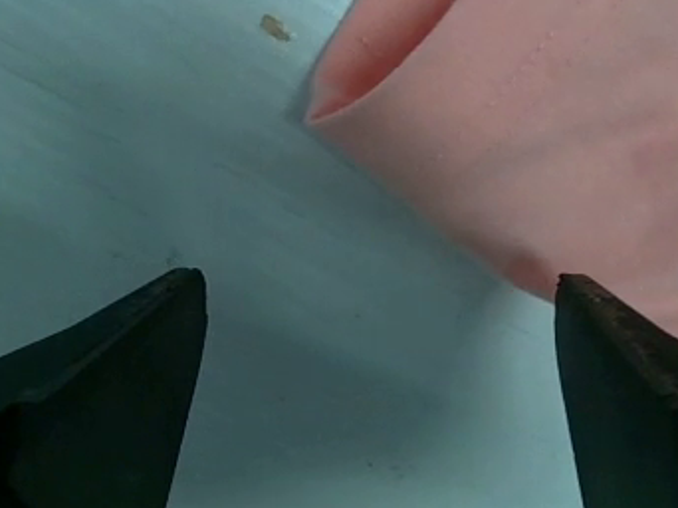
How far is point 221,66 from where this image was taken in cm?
14.6

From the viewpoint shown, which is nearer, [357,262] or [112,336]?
[112,336]

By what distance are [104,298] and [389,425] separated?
0.068m

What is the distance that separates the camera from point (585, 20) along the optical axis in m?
0.146

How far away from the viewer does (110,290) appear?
0.162 metres

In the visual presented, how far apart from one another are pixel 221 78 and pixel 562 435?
0.114m

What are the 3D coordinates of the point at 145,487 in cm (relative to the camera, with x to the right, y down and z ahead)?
(-2.9, 3.5, 12.4)

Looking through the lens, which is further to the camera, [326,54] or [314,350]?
[314,350]

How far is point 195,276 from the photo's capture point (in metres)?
0.150

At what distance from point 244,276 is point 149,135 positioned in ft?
0.112

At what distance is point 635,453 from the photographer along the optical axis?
0.093 metres

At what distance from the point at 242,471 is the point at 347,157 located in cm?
7.7

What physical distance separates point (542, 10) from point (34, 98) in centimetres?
9.7

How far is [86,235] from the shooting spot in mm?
157

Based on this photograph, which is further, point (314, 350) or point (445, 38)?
point (314, 350)

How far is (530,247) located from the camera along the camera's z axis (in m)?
0.165

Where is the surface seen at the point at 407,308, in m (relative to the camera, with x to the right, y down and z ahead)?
(0.015, 0.012, 0.169)

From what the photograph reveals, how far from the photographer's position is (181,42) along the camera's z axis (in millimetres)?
144

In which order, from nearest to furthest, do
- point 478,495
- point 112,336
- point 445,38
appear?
point 112,336 → point 445,38 → point 478,495

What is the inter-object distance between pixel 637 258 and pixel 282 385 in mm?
83

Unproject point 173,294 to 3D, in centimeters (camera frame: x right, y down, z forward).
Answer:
(-2.8, 0.7, 13.4)

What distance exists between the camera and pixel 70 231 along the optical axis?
156 millimetres

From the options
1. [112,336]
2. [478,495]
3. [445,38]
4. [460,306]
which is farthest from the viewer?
[478,495]
